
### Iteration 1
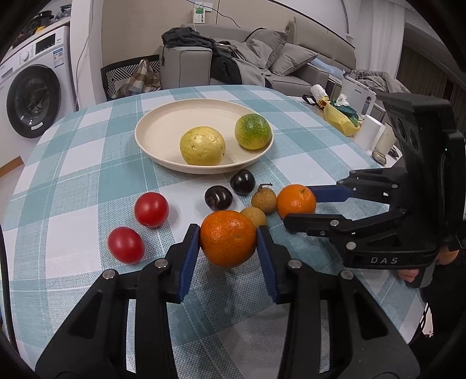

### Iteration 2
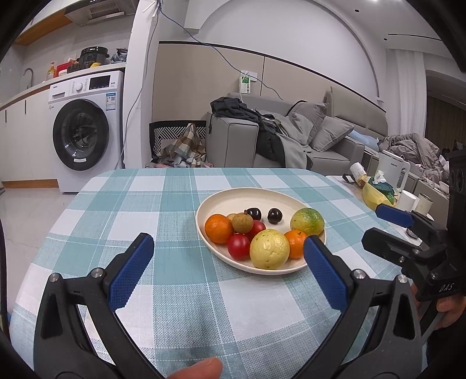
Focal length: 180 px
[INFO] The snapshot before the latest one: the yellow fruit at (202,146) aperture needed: 48 mm
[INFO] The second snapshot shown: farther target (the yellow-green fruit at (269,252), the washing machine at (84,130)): the washing machine
